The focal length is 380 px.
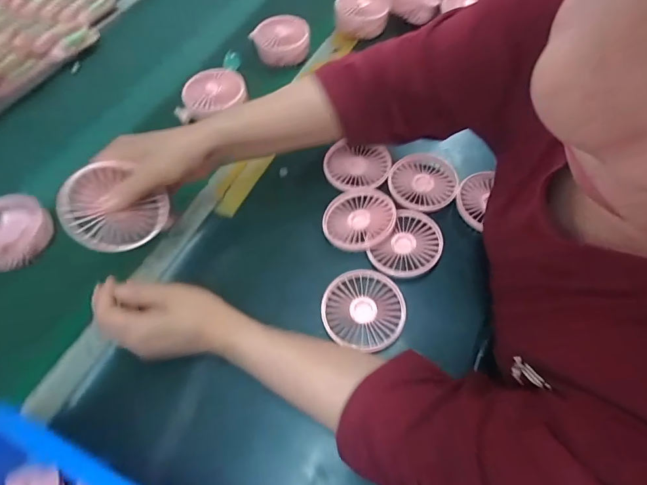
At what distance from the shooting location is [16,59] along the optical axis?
683mm

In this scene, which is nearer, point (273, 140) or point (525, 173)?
point (525, 173)

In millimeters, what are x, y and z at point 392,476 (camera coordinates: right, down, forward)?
(55, 185, 294)

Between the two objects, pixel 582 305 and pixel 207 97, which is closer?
pixel 582 305

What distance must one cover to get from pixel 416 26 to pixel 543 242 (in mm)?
529

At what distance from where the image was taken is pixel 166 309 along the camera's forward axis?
0.364m

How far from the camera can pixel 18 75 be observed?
662 millimetres

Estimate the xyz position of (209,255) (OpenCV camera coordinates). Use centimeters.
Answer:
(-13.6, 1.6, 46.2)

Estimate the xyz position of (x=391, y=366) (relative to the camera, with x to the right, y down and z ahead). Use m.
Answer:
(0.063, 0.113, 0.338)

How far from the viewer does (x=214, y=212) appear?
0.489 metres

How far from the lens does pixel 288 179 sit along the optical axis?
1.671ft

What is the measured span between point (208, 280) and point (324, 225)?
0.497 ft

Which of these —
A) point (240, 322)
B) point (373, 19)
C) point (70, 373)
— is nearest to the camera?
point (240, 322)

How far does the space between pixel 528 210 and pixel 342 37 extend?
0.503 metres

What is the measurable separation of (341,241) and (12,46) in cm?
71.5

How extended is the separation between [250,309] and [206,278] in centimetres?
6.7

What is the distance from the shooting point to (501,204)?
1.092 ft

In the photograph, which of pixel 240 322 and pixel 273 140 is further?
pixel 273 140

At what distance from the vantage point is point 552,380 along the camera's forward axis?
0.745 ft

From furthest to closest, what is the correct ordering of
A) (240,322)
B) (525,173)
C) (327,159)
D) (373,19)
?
(373,19) > (327,159) > (240,322) > (525,173)

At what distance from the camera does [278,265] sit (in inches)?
18.11

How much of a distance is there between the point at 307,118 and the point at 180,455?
35.7 cm

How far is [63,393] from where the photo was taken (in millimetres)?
391
